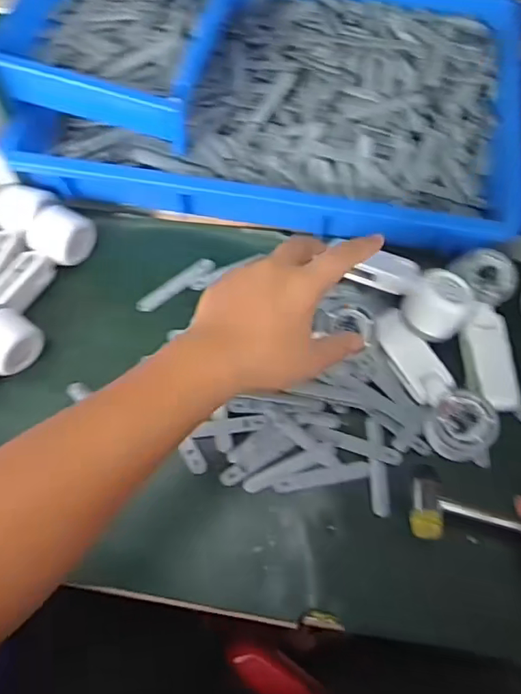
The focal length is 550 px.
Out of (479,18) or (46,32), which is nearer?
(46,32)

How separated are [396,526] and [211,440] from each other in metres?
0.20

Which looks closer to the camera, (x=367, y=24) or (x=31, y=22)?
(x=31, y=22)

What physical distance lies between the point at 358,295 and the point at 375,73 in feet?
0.94

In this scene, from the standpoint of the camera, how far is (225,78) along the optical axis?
0.66 m

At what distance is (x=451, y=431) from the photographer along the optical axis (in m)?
0.53

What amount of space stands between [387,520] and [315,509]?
0.07m

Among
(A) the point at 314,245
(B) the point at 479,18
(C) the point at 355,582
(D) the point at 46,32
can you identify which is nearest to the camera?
(A) the point at 314,245

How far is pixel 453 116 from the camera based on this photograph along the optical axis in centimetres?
65.3

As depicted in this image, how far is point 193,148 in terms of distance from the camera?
2.039 ft

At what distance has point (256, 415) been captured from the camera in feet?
1.85

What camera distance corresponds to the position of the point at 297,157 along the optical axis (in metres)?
0.63

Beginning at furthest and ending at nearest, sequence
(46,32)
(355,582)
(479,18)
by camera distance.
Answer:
(479,18) → (46,32) → (355,582)

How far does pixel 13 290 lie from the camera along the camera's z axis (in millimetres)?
584

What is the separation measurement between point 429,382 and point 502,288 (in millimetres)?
132

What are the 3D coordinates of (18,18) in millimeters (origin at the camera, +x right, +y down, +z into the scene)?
(-253, -343, 554)

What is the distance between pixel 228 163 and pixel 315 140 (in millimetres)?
111

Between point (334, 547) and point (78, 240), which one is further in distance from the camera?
point (78, 240)

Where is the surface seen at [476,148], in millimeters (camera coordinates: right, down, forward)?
(266, -246, 666)

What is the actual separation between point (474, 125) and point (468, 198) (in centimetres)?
11.3

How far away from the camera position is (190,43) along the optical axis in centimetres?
56.4

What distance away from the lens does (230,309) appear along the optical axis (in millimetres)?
378

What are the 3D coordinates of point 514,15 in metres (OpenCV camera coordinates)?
(0.319, -0.417, 0.670)
